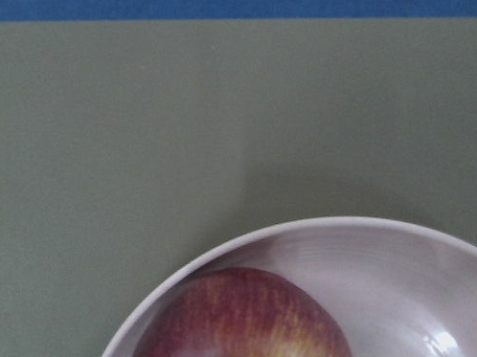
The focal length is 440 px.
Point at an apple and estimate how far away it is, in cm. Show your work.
Pixel: (236, 325)
Endpoints: (147, 326), (338, 326)
Size in pixels = 338 - 147 = 191 px
Actual size ≈ 6.3 cm
Distance from the camera = focal length * actual size / size in pixels = 440 * 6.3 / 191 = 14.5 cm
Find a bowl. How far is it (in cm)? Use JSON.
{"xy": [423, 304], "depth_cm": 17.5}
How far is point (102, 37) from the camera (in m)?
0.178
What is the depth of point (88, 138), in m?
0.183
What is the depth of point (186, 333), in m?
0.136
